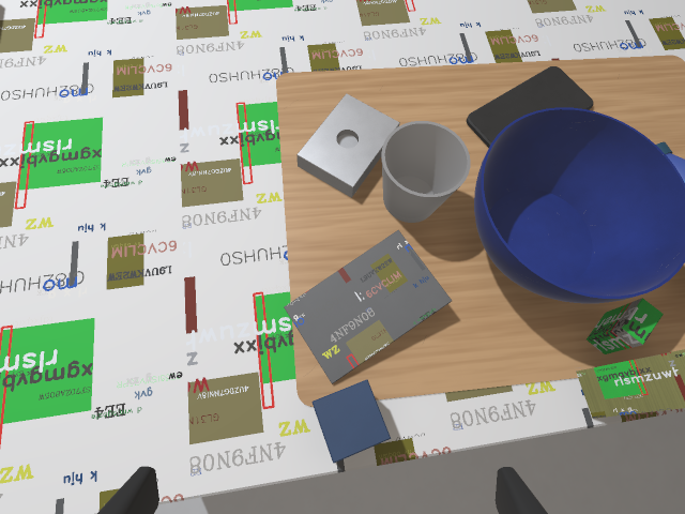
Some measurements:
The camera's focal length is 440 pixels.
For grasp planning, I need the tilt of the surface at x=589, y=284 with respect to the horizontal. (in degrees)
59 degrees

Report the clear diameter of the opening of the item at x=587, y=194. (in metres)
0.173 m

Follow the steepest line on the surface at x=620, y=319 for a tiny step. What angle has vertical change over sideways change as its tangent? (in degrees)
90 degrees

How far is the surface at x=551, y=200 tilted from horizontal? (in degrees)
1 degree

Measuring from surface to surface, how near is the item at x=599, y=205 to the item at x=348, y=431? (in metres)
0.146 m

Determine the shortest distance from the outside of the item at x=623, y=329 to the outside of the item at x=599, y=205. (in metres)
0.012 m

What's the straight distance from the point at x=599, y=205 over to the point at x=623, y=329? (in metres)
0.137 m

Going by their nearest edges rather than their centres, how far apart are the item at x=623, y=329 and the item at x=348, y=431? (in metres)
0.212 m

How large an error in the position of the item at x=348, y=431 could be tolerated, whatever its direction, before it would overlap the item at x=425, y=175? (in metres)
0.157 m

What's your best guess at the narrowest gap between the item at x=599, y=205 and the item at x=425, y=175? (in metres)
0.008 m

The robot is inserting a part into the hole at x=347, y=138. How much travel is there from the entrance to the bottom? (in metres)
0.008 m

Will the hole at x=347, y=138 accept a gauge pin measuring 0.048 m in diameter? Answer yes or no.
No

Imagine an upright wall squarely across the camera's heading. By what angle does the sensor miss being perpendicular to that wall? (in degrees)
21 degrees

